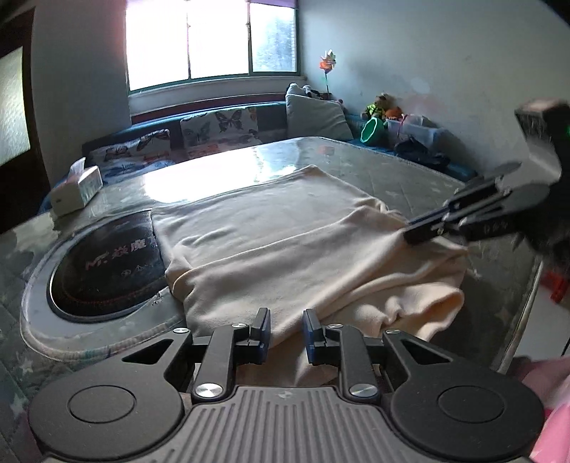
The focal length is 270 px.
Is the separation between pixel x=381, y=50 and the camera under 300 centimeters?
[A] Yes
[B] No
A
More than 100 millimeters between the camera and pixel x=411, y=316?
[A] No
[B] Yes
B
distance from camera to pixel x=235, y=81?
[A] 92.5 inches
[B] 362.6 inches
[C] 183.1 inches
A
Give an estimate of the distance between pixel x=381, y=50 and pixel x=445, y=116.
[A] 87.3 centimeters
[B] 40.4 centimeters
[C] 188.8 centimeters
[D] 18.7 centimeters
A
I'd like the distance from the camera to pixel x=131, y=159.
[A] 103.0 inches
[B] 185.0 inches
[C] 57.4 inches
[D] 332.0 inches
C
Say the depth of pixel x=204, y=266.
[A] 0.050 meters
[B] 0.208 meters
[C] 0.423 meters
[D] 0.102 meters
B
